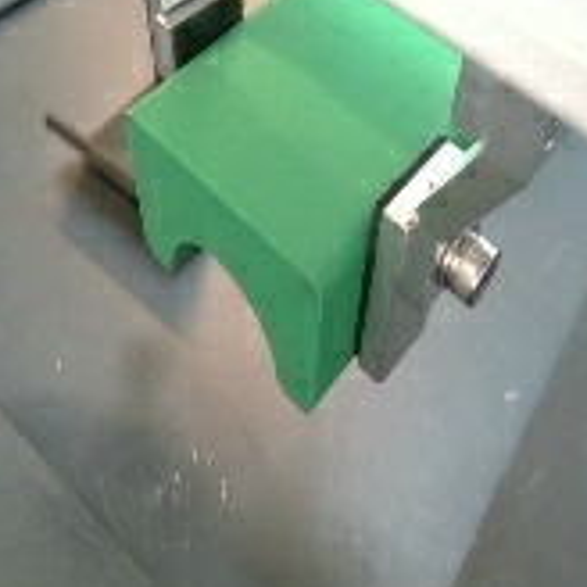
depth reading for the small green arch-notched block located at 284,152 (inches): 4.8
the spot at pixel 141,137 depth estimate (inches): 5.1
the spot at pixel 166,467 depth estimate (inches): 11.1
the spot at pixel 477,434 camera range (inches): 11.7
distance from the spot at pixel 477,434 to the spot at pixel 102,431 (inches): 7.9
Distance (the small green arch-notched block located at 284,152, the spot at pixel 166,467) (inches): 7.7
